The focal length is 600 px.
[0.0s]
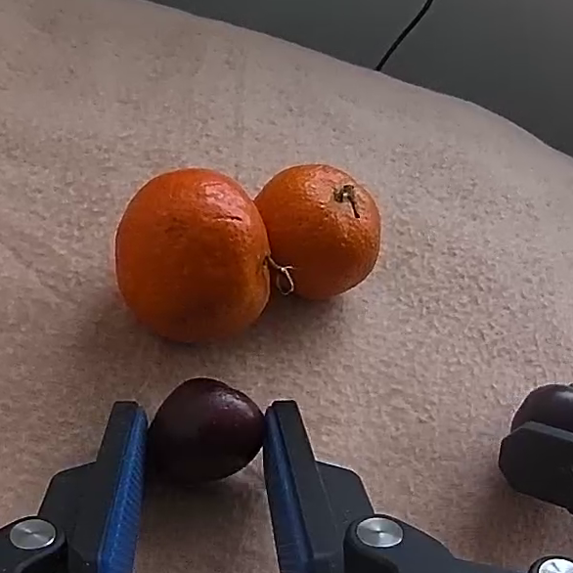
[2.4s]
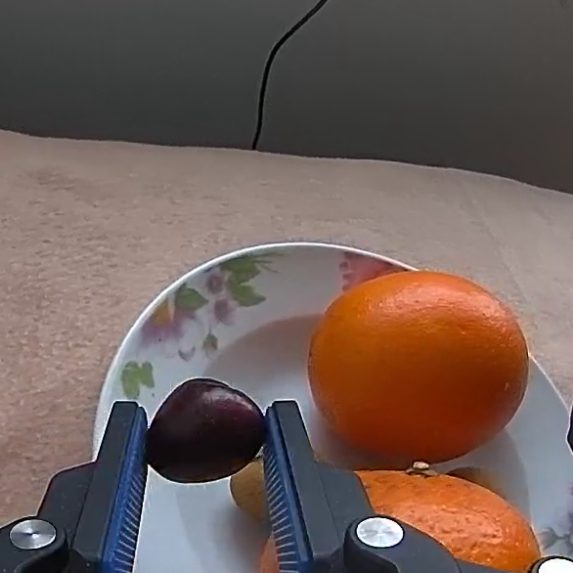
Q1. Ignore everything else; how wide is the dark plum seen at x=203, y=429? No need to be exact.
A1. 21 millimeters.

